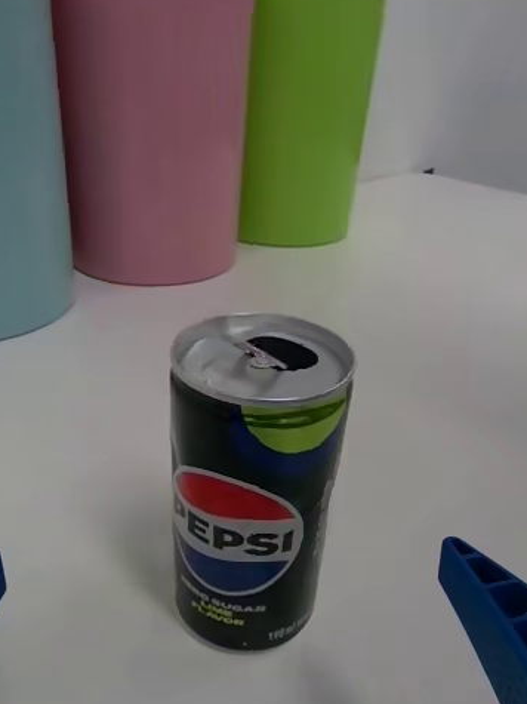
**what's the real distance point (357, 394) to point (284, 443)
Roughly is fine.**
Looks like 20 centimetres.

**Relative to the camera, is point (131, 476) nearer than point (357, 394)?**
Yes.

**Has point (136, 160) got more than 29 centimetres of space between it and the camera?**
Yes.

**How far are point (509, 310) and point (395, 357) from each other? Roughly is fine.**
About 14 centimetres.

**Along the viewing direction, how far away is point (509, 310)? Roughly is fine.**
I'd estimate 47 centimetres.

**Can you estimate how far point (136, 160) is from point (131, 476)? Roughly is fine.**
It comes to 25 centimetres.

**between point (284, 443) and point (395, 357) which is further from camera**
I think point (395, 357).

